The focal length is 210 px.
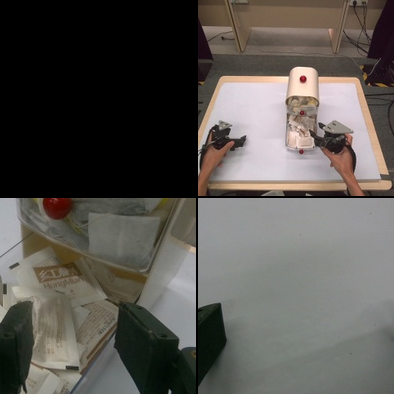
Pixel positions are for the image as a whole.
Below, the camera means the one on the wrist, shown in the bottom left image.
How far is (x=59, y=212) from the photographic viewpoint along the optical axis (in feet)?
0.410

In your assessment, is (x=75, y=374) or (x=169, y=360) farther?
(x=75, y=374)

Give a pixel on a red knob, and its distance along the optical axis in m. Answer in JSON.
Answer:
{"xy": [58, 203], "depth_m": 0.123}

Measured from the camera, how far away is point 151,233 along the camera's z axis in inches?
4.96

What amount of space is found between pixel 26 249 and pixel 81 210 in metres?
0.092

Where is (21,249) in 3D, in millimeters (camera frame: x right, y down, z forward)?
(-73, -45, 195)

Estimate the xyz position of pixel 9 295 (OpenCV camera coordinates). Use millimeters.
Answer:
(-78, -1, 177)

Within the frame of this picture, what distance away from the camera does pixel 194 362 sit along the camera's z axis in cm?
6.9

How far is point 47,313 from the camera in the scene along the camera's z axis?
0.507 ft

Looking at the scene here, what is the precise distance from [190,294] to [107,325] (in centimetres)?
17.9

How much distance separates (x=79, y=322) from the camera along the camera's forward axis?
177mm

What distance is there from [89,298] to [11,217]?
313 millimetres

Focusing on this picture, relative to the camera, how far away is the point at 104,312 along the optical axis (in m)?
0.184

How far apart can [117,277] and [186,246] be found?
3.57 inches

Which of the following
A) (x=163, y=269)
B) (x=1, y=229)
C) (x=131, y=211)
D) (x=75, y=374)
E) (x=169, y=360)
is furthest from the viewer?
(x=1, y=229)

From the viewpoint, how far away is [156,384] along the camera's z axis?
0.077 meters

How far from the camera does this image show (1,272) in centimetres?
18.3

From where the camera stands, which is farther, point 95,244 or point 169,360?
point 95,244
